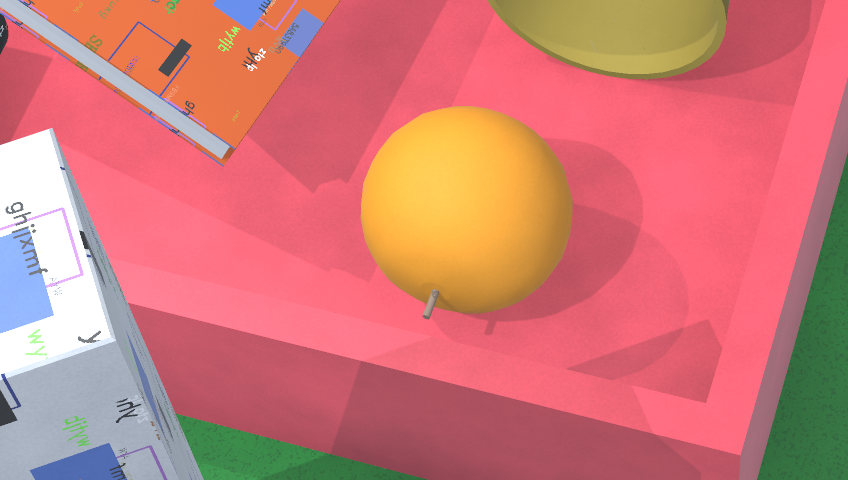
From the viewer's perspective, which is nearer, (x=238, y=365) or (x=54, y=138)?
(x=54, y=138)

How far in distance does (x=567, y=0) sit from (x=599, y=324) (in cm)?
13.2

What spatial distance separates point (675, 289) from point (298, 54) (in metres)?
0.152

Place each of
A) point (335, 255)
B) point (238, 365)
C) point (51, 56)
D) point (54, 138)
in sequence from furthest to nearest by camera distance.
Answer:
point (51, 56) > point (335, 255) > point (238, 365) > point (54, 138)

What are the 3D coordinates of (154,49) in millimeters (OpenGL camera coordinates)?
(-90, 63, -710)

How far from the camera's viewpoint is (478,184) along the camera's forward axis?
2.235 ft

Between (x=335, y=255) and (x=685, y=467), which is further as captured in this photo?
(x=335, y=255)

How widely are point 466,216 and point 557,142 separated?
0.100 m

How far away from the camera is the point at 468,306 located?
70.5 cm

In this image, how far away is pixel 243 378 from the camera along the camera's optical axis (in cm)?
68.6

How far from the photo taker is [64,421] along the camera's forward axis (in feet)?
1.461

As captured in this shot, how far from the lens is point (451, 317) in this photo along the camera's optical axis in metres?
0.735

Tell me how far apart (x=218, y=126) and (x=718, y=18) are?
176 millimetres

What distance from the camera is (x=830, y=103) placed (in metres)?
0.680

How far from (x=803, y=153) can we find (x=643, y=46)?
4.89 inches

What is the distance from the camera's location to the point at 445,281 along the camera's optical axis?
693 millimetres

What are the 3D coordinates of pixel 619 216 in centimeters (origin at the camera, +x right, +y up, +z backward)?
(6.9, 0.8, -75.0)

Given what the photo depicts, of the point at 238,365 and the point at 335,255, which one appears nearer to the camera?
the point at 238,365

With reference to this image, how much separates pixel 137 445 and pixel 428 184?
0.238 metres

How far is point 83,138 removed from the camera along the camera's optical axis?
31.18 inches

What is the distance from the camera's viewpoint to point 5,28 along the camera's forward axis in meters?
0.788

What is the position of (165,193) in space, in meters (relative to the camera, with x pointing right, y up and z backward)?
(-0.094, 0.017, -0.775)

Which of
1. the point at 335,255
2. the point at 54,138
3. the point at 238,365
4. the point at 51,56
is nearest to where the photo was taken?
the point at 54,138
